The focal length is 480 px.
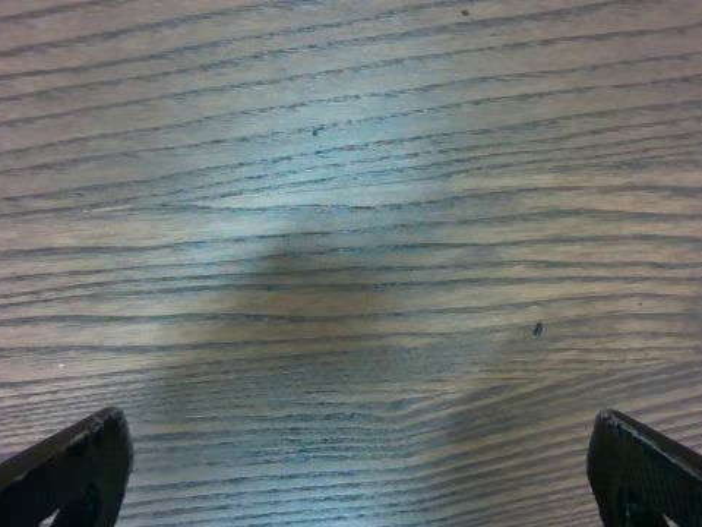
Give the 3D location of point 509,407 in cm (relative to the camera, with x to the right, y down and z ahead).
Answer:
(5.5, 5.0, 16.4)

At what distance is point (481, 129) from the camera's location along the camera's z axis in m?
0.162

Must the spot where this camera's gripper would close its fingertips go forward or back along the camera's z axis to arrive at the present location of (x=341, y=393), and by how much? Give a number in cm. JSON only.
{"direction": "forward", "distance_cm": 6.4}

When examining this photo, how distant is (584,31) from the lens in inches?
6.49

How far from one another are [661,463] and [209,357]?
126mm

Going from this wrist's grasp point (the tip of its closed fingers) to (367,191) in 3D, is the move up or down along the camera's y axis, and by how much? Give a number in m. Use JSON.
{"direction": "up", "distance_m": 0.059}

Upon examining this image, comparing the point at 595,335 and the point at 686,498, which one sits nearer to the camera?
the point at 686,498

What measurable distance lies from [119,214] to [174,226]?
0.018 m

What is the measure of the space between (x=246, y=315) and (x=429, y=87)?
0.098m

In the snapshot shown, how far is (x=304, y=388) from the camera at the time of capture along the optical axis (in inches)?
6.22

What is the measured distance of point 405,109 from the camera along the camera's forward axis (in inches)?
6.30

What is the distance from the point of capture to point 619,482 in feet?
0.274

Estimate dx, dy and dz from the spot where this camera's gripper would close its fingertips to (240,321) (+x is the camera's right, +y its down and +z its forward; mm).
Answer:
(-37, -15, 61)

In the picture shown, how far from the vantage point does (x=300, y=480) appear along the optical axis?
15.8 centimetres

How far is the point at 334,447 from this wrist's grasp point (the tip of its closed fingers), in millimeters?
70

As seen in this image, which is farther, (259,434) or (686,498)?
(259,434)

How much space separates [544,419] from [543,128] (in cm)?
10.2

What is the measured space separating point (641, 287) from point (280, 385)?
0.131m

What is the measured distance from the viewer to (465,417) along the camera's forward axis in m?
0.162

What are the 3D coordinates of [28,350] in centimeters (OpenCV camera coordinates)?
(-10.2, 2.8, 15.1)

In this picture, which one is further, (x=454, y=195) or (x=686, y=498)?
(x=454, y=195)

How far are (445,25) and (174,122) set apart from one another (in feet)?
0.317

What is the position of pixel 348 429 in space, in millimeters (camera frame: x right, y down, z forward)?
(-1, 56, 159)

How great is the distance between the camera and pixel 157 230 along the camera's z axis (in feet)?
0.505

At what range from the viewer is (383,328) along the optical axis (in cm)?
16.0
